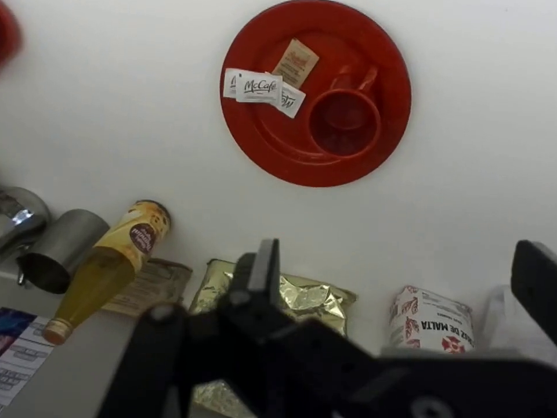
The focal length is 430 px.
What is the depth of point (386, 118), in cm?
57.4
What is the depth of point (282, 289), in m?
0.751
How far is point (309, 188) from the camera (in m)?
0.672
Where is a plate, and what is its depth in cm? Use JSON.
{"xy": [316, 171], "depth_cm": 64.1}
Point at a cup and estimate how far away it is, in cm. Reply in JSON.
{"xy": [344, 124], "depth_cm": 59.6}
